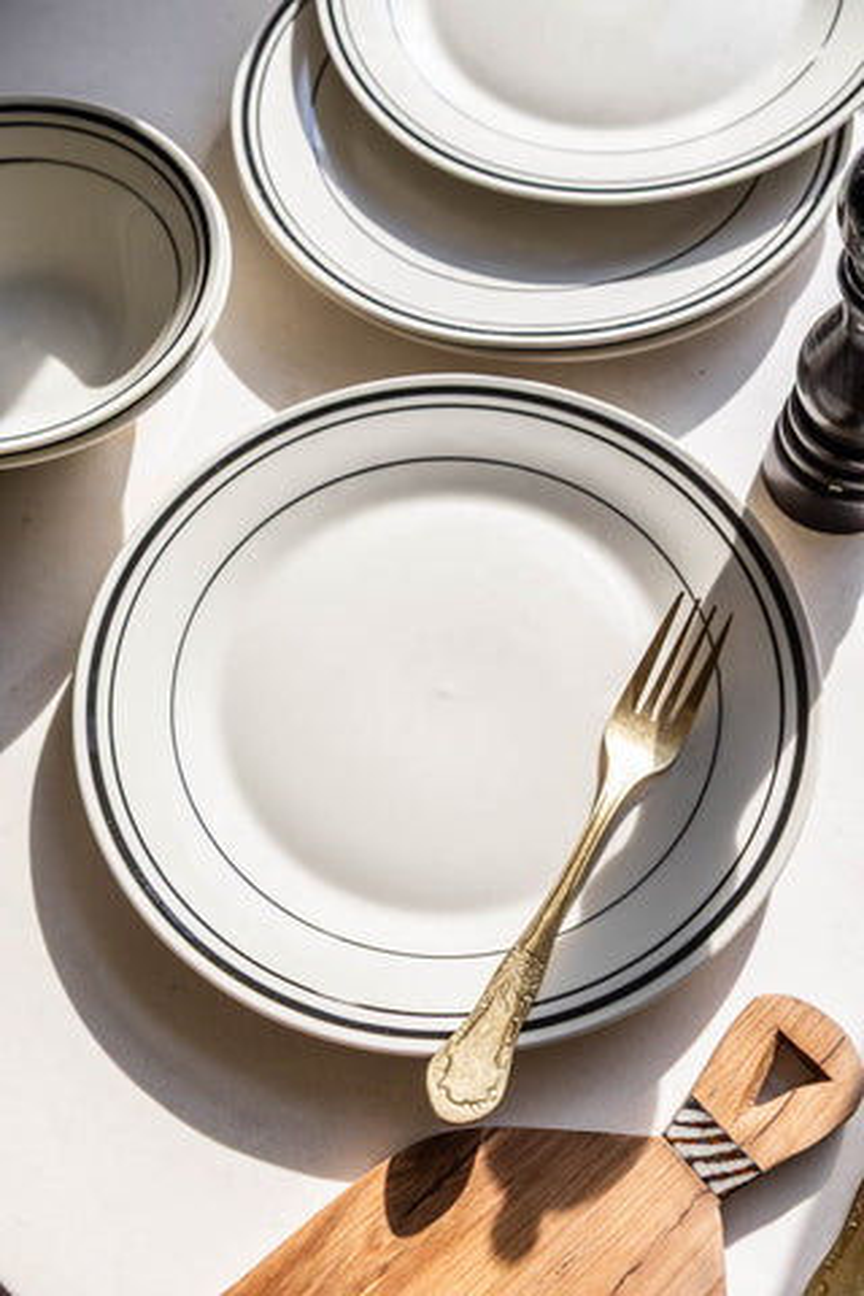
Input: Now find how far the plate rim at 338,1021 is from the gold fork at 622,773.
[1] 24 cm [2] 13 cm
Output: 2
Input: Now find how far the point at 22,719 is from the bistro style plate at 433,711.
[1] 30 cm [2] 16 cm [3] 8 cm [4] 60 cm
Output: 2
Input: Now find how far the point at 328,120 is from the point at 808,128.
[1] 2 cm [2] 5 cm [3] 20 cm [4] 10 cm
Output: 3
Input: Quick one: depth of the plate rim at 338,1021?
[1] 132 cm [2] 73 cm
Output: 2
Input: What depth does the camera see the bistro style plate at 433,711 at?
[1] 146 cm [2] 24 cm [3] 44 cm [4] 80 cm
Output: 4
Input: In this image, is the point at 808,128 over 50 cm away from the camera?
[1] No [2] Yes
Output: 2
